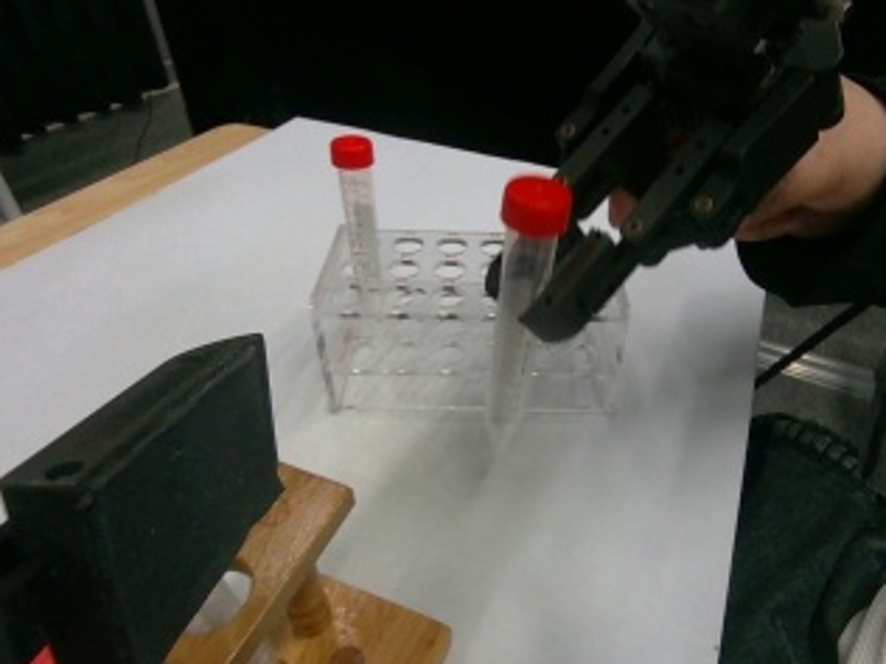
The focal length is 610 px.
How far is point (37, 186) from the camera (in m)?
1.80
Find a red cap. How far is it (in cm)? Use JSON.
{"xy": [536, 197], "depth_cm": 18.2}
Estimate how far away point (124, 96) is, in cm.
226.4
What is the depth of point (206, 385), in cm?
7.1
